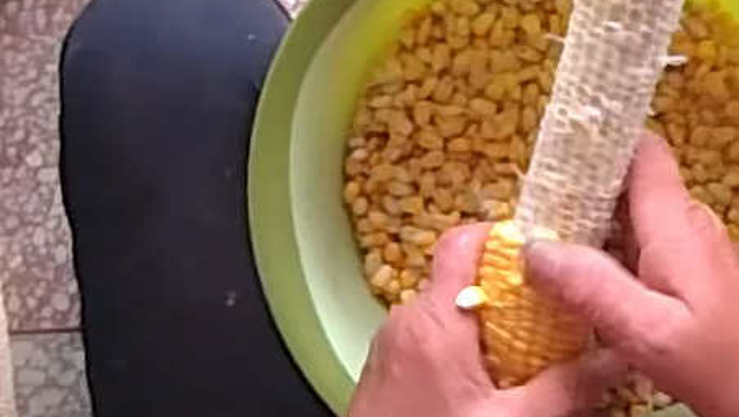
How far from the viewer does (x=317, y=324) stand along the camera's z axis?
0.428 meters

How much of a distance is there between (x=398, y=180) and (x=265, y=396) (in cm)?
11.9

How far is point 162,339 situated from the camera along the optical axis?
0.415 metres

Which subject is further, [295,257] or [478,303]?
[295,257]

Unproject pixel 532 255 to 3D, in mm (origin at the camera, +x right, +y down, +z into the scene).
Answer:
(60, 18, 348)

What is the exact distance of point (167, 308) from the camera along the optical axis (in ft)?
1.346

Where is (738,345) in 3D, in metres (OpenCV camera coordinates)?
(0.129, 0.048, 0.319)

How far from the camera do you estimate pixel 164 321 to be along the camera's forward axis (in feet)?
1.351

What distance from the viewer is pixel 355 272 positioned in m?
0.467

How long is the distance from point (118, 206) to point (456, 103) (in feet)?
0.517

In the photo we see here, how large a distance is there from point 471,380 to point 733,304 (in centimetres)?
10.2

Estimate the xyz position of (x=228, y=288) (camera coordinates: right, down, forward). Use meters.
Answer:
(-0.058, 0.034, 0.414)

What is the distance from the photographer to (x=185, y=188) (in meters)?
0.403

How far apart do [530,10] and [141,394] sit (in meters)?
0.246

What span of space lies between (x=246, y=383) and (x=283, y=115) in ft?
0.378

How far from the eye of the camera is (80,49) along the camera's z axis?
1.384ft

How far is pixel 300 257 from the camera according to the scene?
1.399 ft

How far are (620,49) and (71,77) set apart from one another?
0.786 feet

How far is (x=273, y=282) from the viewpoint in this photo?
420 millimetres
